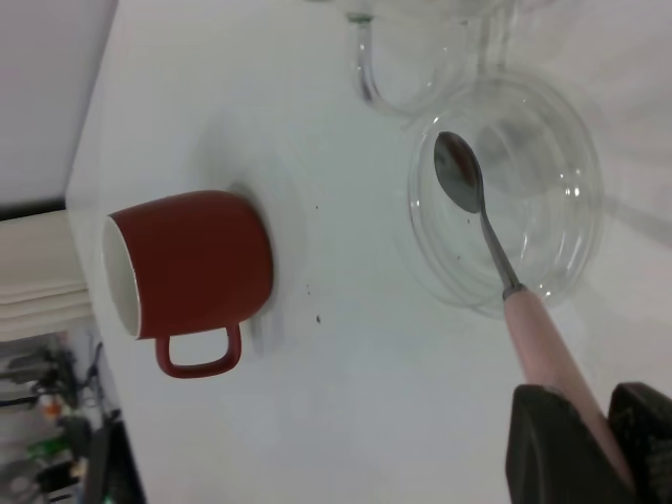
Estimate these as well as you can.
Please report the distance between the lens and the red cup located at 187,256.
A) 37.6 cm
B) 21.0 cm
A
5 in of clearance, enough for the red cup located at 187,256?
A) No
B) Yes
B
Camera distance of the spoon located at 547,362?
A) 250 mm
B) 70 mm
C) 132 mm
C
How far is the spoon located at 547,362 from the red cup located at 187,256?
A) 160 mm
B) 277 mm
B
